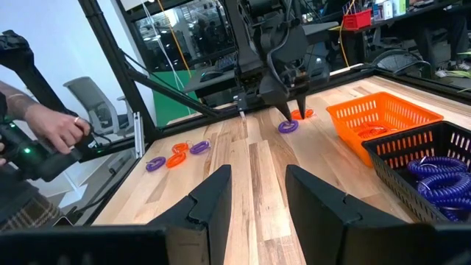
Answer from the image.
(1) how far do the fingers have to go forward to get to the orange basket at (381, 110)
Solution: 33.7 cm
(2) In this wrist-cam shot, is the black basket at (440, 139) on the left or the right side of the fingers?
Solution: Right
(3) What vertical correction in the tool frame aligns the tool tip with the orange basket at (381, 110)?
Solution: 6.0 cm down
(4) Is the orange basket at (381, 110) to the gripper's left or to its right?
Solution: Right
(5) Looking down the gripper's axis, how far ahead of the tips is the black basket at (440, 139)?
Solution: 19.3 cm
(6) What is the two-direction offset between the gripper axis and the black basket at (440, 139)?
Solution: 25.3 cm right; 6.1 cm down
